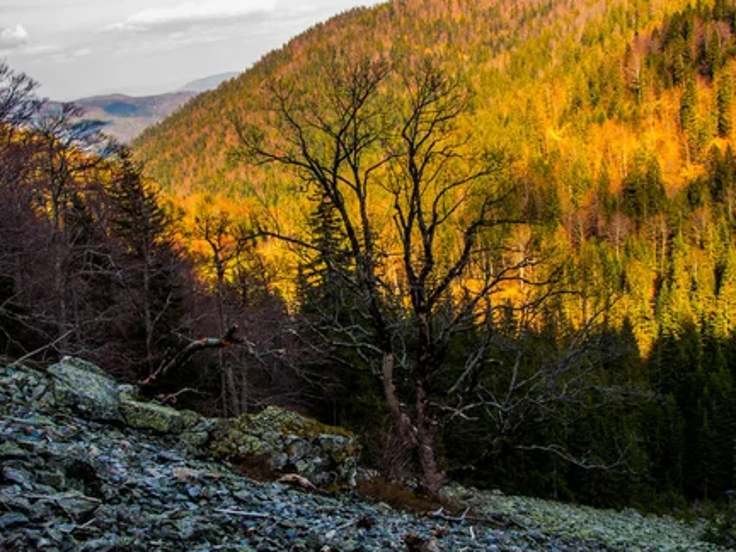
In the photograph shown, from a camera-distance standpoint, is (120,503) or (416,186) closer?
(120,503)

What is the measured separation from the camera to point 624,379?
216ft

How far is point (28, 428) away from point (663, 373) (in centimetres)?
7947

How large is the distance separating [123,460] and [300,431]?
3.78 meters

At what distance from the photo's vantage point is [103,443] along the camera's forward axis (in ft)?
30.8

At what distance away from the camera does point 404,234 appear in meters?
13.5

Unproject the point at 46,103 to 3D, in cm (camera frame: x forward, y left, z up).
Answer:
(2675, 1363, 734)

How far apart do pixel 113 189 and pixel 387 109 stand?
67.9ft

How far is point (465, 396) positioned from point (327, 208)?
2208 cm

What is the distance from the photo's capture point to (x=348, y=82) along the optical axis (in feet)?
43.3

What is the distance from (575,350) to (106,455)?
872 centimetres

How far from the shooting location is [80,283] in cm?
2896

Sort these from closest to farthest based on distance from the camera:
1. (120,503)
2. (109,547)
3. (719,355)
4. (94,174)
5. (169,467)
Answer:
(109,547) → (120,503) → (169,467) → (94,174) → (719,355)

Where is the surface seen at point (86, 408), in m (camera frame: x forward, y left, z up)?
(10.90, 4.88, -2.28)

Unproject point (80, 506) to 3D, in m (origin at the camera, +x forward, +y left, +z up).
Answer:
(6.18, 2.82, -2.26)

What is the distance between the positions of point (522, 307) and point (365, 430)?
2492 centimetres

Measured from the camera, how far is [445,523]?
10.7m

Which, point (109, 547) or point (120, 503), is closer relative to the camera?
point (109, 547)

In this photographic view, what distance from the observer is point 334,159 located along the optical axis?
12972 millimetres

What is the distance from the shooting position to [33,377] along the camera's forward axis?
11.1 meters

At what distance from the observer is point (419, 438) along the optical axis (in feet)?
43.2

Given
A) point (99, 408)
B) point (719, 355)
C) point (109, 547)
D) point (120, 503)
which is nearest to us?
point (109, 547)

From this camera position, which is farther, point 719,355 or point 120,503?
point 719,355
